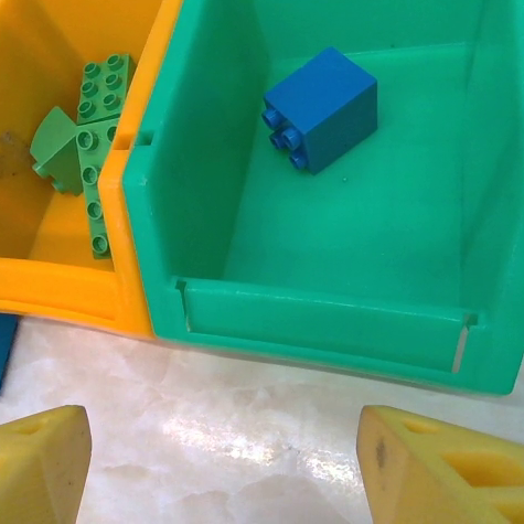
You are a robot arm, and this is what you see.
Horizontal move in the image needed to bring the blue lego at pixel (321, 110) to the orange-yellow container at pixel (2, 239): left.
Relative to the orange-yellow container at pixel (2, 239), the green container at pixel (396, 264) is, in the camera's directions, 0.189 m right, 0.013 m down and 0.052 m back.
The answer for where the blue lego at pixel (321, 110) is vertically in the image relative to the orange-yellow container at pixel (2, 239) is up.
